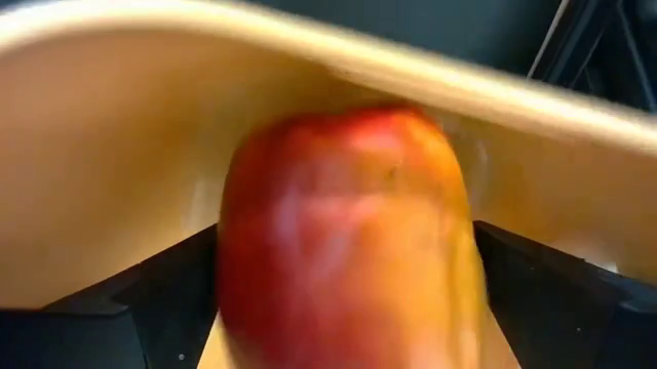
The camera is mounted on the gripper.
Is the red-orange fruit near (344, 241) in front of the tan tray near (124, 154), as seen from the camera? yes
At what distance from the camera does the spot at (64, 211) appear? 122mm
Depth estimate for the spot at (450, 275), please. 73mm
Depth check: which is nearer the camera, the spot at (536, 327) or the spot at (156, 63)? the spot at (536, 327)
